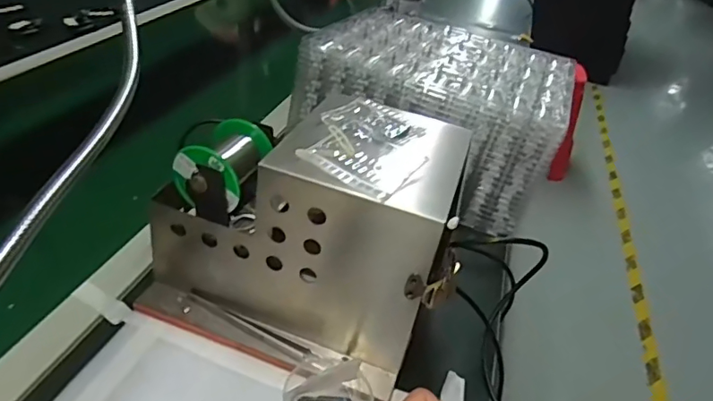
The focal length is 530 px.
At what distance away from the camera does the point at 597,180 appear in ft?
7.355

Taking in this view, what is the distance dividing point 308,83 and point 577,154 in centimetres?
187.8

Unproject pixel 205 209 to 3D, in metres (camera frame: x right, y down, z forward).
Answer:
(-0.132, 0.008, 0.457)

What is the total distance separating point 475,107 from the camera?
0.598 m

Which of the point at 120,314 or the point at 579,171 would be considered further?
the point at 579,171

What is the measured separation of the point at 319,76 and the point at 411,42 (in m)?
0.155

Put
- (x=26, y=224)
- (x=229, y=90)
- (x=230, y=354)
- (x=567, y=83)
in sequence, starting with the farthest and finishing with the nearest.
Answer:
(x=229, y=90)
(x=567, y=83)
(x=230, y=354)
(x=26, y=224)

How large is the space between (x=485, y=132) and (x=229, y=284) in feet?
1.093

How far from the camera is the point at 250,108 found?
1.668 m

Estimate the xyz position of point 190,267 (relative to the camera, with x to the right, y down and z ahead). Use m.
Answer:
(-0.150, 0.060, 0.475)

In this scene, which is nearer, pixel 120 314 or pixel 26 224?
pixel 26 224

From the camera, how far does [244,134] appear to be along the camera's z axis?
0.489 metres

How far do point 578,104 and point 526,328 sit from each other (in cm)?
102.8

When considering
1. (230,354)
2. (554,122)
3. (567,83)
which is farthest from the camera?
(567,83)

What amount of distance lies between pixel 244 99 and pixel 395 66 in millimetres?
1105

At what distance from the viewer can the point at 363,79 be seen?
2.073 feet

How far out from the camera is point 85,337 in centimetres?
45.6

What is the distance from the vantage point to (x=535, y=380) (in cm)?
145.1

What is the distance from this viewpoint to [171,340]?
1.503 ft

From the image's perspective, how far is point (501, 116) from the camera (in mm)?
593

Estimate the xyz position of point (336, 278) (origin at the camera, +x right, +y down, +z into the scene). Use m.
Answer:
(-0.022, 0.087, 0.586)

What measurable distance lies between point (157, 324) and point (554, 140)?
448 mm
